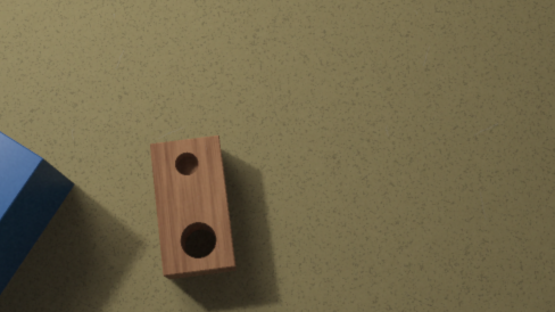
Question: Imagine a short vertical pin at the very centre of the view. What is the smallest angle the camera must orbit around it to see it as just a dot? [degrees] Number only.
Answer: 13

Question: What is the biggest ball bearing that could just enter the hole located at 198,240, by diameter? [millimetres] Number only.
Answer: 17

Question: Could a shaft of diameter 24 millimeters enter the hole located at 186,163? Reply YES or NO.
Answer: NO

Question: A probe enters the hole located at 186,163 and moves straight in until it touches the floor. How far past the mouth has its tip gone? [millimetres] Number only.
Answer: 10

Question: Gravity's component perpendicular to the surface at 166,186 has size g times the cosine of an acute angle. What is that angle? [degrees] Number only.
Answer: 0

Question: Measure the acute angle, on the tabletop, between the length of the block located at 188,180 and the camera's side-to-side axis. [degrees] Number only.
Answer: 82

